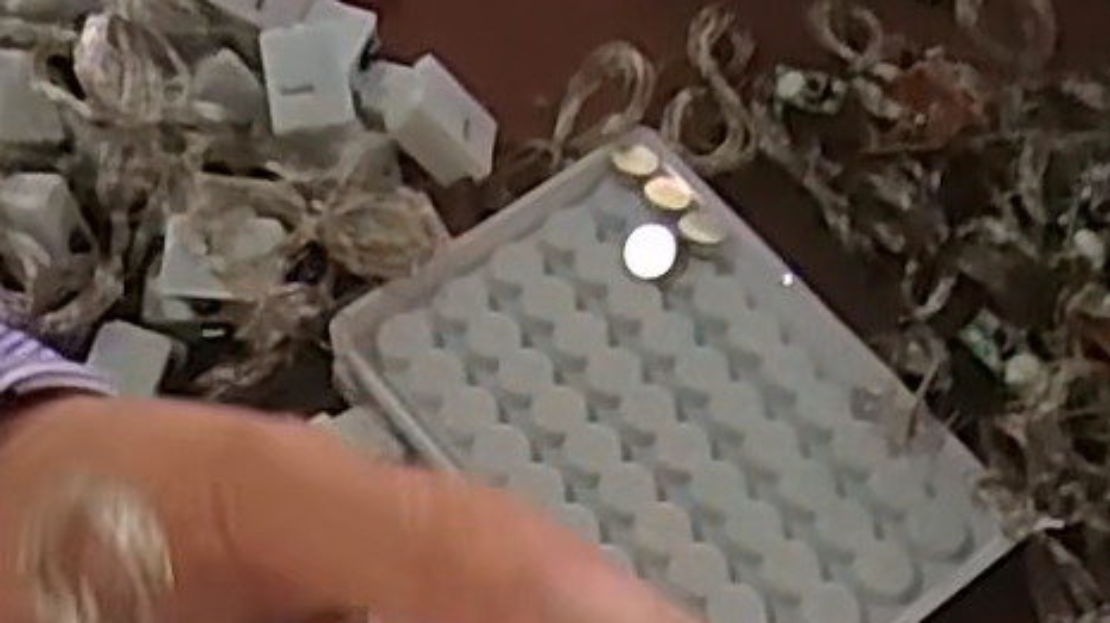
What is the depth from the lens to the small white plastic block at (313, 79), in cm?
35.1
